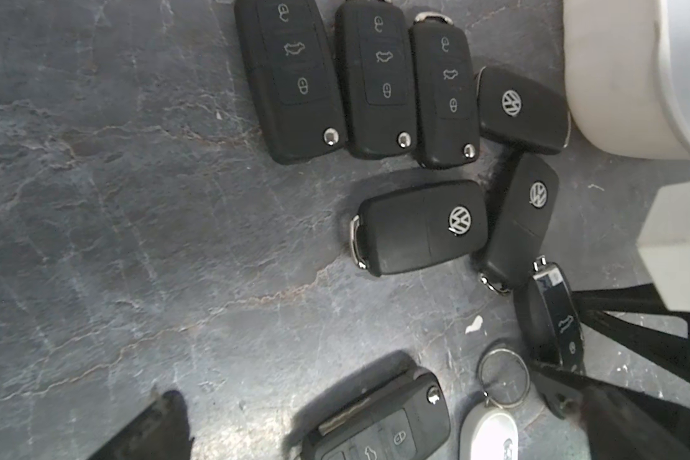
Where do I need to move, side to side and up and down, to be pointing at the black flip key at (375,64)? I need it in inches. Round it. Use signs: + is right and up.
+0, +2

Which way is the car key fob at (280,25), left or right of the gripper jaws?
left

how far forward must the claw go to be level with the car key fob at (280,25)
I need it in inches. Round it.
4

find the forward offset of the black flip key at (375,64) from the fingertips along the approach axis
I need it in inches. Round it.
4

